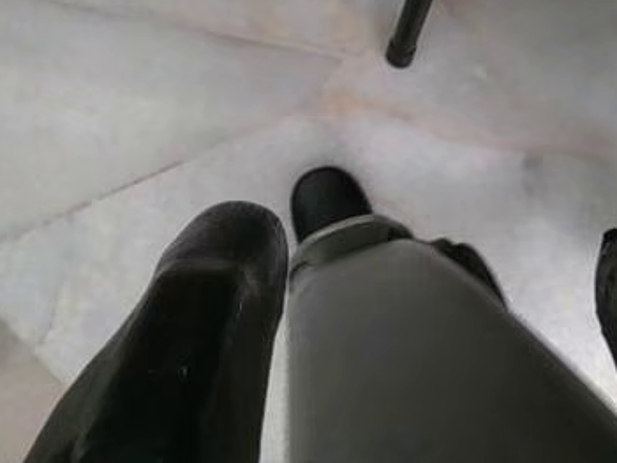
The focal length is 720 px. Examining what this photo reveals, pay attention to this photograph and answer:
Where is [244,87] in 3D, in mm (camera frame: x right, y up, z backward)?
(-56, 128, -636)

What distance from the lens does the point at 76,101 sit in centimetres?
64.3

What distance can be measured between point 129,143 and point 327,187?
0.588 ft

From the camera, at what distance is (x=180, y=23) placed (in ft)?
2.063

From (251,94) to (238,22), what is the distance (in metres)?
0.064

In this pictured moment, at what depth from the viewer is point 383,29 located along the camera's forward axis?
62.3cm

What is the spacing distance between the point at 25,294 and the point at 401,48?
0.394 m

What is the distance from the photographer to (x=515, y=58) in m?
0.624

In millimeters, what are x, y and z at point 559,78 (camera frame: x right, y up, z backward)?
(228, 139, -626)

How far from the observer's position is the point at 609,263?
9.8 centimetres

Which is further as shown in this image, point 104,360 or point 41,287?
point 41,287

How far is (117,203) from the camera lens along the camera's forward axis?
2.145ft

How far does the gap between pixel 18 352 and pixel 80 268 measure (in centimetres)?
9.3

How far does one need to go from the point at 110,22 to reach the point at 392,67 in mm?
249

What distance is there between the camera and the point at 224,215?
0.094m

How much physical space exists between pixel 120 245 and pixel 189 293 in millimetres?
606

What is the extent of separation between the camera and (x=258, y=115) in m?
0.639

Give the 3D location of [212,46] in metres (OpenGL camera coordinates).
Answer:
(-0.084, 0.163, -0.631)

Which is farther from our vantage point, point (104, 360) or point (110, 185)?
point (110, 185)

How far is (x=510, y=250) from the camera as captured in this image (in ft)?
2.139

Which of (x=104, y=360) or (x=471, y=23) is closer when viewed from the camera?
(x=104, y=360)
